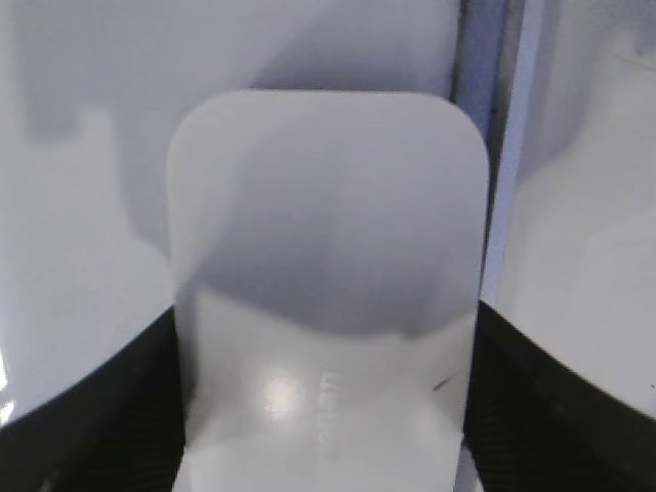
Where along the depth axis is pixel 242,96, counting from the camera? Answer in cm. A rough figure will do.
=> 10
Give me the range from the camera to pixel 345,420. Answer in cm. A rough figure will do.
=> 11
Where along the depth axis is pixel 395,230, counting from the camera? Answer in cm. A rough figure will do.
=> 10
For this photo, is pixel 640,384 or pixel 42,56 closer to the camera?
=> pixel 42,56
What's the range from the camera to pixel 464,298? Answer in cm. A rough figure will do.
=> 10
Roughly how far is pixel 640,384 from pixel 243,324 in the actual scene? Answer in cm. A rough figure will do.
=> 14
